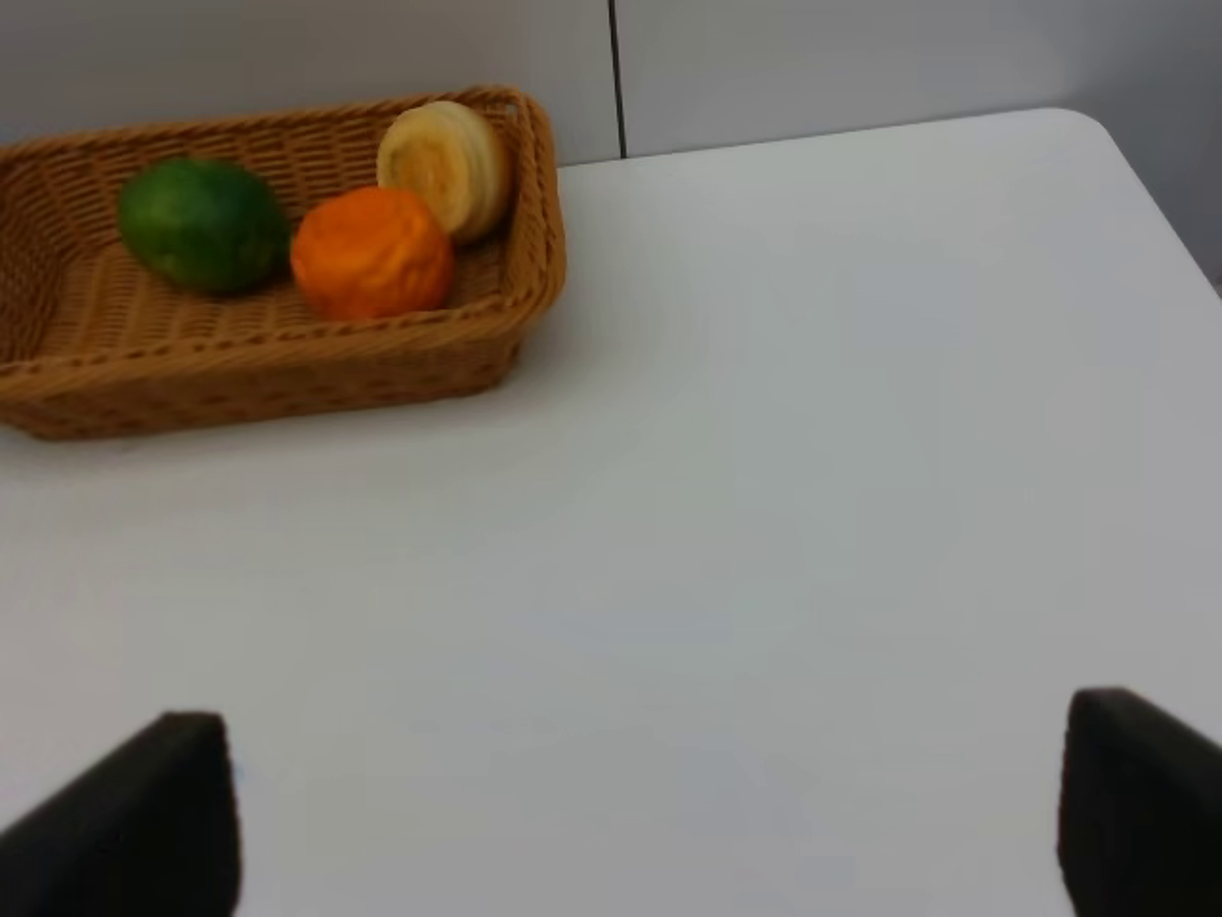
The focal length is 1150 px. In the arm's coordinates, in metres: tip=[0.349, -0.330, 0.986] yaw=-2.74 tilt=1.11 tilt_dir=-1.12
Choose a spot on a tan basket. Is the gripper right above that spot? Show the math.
Tan basket: at (268, 375)
Spot straight below the gripper: below the image
Gap right in the image: about -0.174 m
Gap up in the image: about 0.306 m
Image right, in the arm's axes = (cos(yaw), sin(yaw)) = (cos(-2.74), sin(-2.74)) = (-0.920, -0.391)
Image up, in the arm's axes = (-sin(yaw), cos(yaw)) = (0.391, -0.920)
Move = gap right * image right + gap up * image up = -0.174 * (-0.920, -0.391) + 0.306 * (0.391, -0.920) = (0.280, -0.213) m
Target = tip + move = (0.349, -0.330) + (0.280, -0.213) = (0.629, -0.543) m
Length of the move = sqrt(0.280^2 + (-0.213)^2) = 0.352 m
Lined up (within 0.02 m)? 0.352 >= 0.02, so no
